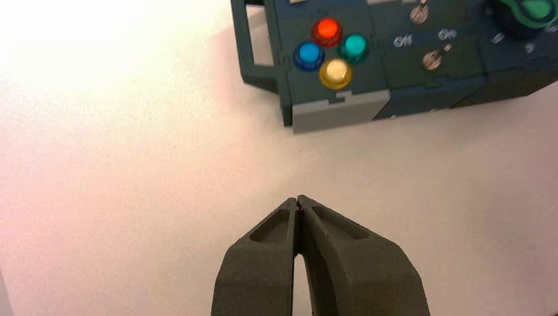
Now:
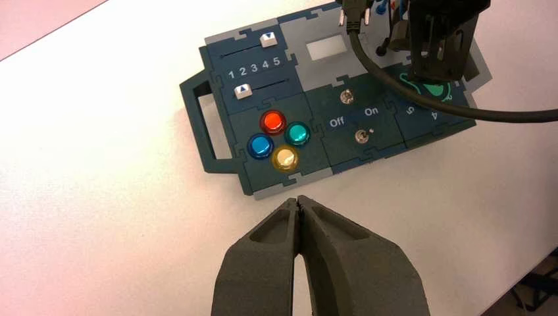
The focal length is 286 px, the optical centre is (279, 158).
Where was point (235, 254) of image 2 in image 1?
on the gripper
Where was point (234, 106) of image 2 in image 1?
[285, 10]
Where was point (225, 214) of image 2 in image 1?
[254, 146]
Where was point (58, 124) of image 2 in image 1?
[99, 31]
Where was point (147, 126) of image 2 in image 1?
[186, 43]
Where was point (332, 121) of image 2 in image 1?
[397, 40]
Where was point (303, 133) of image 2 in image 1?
[361, 48]
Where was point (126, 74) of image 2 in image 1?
out of view
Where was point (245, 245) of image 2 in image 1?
on the gripper
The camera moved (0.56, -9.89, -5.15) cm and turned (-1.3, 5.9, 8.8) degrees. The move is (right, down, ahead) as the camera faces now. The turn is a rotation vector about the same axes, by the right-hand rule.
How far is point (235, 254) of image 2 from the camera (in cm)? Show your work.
In image 1: it moves with the camera, so can't triangulate
Depth by eye ≈ 8.0 cm
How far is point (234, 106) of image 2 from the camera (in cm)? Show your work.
In image 1: (285, 10)
Lens distortion: small
Corrected for the turn = (285, 10) rotated by (1.3, -5.9, -8.8) degrees = (232, 4)
Parallax in y = 4 - 106 = -102 px
Pixels from centre = 4 - 158 = -154 px
Depth = (focal length * move down - pixels from centre * move ahead) / parallax = (286 * (-9.89) - (-154) * (-5.15)) / (-102) = (-2828.54 - 793.1) / (-102) = -3621.64 / (-102) = 35.5 cm
